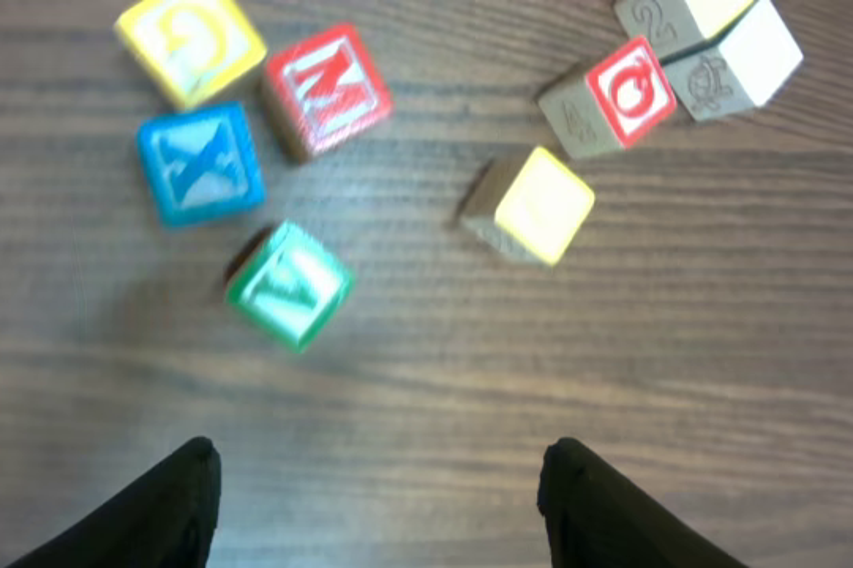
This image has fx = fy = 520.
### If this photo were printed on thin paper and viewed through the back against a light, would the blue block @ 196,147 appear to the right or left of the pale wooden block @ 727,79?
Right

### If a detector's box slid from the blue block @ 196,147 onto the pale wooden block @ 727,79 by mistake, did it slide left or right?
Right

